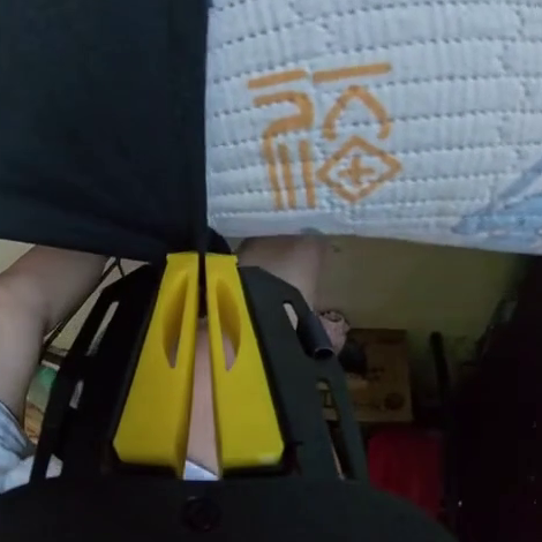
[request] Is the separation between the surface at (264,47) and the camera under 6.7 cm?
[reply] no
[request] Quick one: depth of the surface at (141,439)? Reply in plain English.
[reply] From the look of it, the surface at (141,439) is 5.8 cm from the camera.
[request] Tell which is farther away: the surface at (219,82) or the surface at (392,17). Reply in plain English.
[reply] Depth comparison of the surface at (219,82) and the surface at (392,17): the farther is the surface at (219,82).
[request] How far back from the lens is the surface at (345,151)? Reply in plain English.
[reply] The camera depth at the surface at (345,151) is 13.2 cm.
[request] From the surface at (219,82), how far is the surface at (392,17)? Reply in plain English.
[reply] The Euclidean distance from the surface at (219,82) to the surface at (392,17) measures 7.4 cm.
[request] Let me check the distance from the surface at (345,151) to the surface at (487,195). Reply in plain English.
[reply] In the real scene, the surface at (345,151) and the surface at (487,195) are separated by 7.1 cm, point to point.
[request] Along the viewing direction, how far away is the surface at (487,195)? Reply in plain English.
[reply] From where the picture was taken, the surface at (487,195) is about 13.4 cm away.
